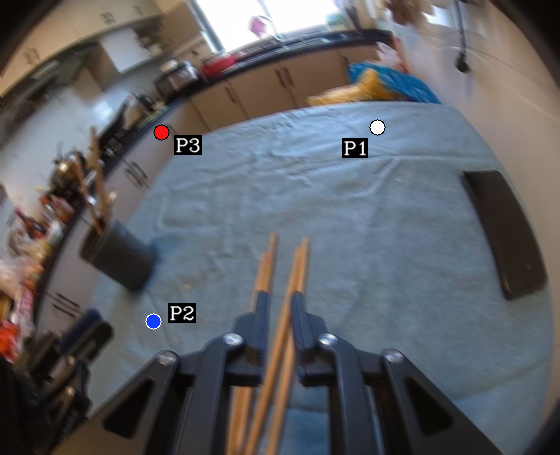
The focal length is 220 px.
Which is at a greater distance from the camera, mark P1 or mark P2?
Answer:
Mark P1.
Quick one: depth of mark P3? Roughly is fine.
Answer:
1.08 metres.
